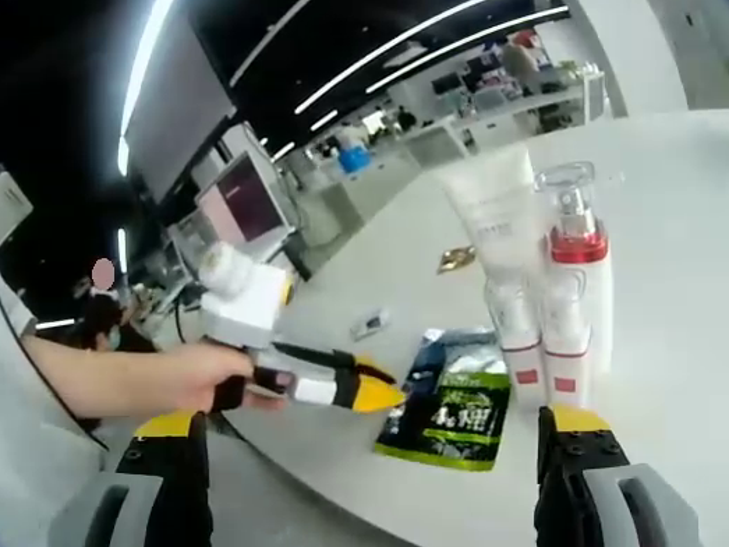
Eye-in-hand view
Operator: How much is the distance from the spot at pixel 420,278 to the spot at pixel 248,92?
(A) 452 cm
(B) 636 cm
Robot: (A) 452 cm
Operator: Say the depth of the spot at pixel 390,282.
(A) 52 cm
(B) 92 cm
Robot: (A) 52 cm
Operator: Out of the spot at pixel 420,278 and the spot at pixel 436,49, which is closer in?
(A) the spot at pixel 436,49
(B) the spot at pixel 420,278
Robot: (B) the spot at pixel 420,278
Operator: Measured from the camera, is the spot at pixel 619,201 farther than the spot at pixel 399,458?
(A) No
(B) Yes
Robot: (B) Yes
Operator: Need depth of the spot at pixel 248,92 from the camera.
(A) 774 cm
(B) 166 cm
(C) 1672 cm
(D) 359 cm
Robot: (D) 359 cm
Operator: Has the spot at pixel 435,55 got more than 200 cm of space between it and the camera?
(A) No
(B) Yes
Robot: (B) Yes
